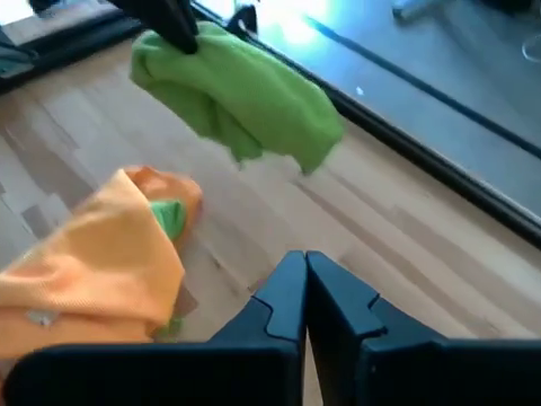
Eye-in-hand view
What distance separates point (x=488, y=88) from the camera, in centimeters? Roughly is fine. Roughly 196 centimeters from the viewpoint.
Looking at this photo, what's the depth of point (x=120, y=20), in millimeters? About 642 millimeters from the camera.
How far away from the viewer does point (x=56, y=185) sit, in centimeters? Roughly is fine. 45 centimeters from the camera.
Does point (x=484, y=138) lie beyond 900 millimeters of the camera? Yes
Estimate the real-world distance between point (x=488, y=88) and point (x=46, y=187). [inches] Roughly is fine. That's roughly 86 inches.
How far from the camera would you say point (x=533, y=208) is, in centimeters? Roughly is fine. Close to 152 centimeters.
